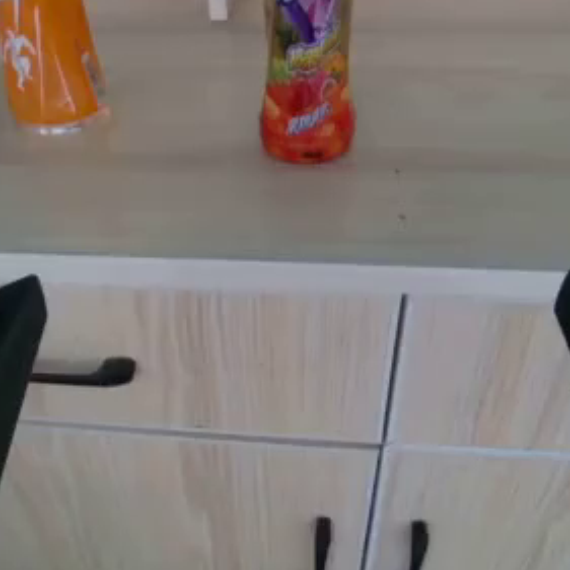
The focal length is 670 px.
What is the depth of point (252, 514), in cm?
53.5
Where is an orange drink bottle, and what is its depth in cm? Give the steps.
Position in the image: (53, 80)
Endpoints: (1, 49), (89, 32)
Apparent size = sqrt((89 - 1)**2 + (49 - 32)**2) = 90 px
Actual size ~ 5.8 cm
Distance from the camera = focal length * actual size / apparent size = 670 * 5.8 / 90 = 43.2 cm
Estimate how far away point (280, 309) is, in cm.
36.9
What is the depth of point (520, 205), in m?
0.397
